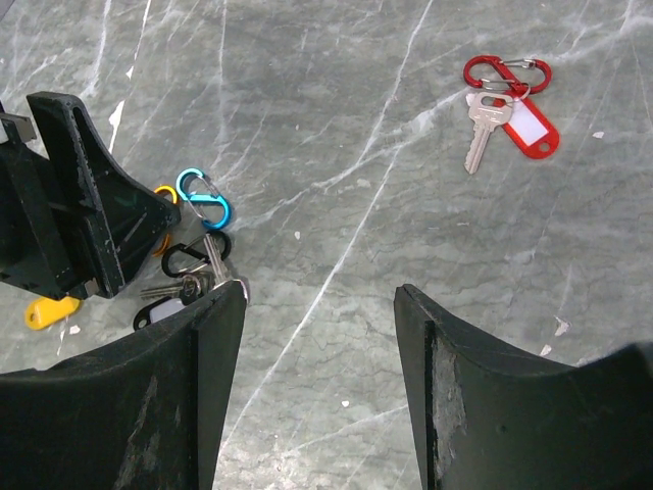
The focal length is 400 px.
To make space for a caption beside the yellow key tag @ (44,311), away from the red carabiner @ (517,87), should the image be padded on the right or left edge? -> left
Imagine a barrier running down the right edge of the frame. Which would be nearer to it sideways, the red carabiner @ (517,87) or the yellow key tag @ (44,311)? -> the red carabiner
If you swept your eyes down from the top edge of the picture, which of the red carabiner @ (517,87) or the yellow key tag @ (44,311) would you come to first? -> the red carabiner
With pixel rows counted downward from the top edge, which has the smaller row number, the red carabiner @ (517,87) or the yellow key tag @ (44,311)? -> the red carabiner
